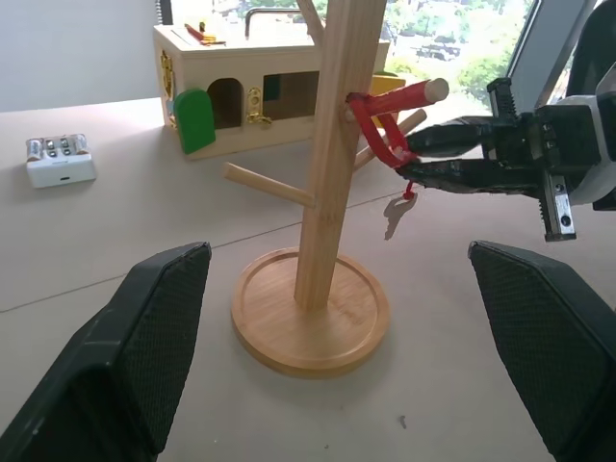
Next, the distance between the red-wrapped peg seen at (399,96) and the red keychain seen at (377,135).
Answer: Somewhere around 1.1 inches.
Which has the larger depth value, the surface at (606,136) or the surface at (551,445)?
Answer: My answer is the surface at (606,136).
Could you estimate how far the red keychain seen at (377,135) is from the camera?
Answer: Depth: 8.1 inches.
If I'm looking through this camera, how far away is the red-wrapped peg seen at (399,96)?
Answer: About 7.2 inches.
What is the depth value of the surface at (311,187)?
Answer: I'd estimate 9.4 inches.
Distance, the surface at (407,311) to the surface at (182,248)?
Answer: The distance is about 9.9 inches.
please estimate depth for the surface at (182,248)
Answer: I'd say 3.5 inches.
